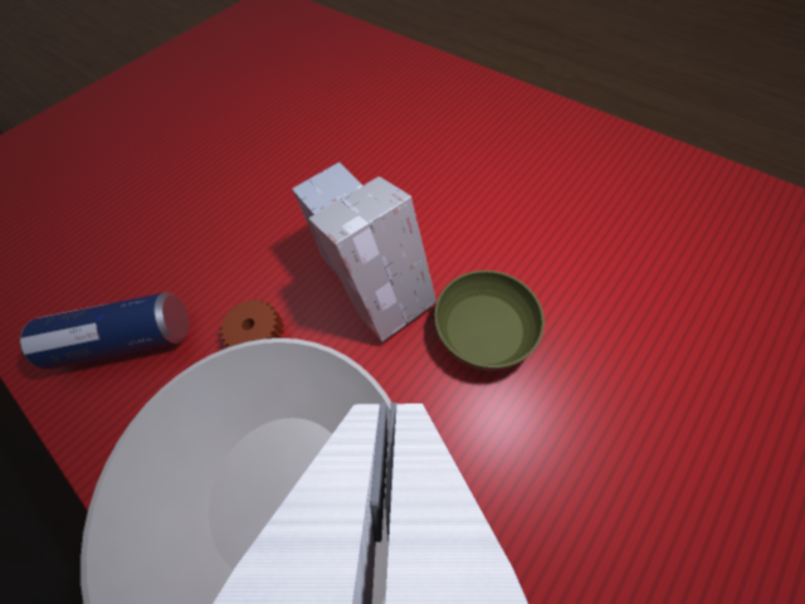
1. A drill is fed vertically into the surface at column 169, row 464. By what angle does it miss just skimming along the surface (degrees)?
41 deg
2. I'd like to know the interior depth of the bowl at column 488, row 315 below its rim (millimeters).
29 mm
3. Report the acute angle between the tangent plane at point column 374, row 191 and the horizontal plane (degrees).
15 deg
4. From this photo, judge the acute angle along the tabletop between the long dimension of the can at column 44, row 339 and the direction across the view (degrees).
11 deg
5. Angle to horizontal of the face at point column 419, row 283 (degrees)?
75 deg
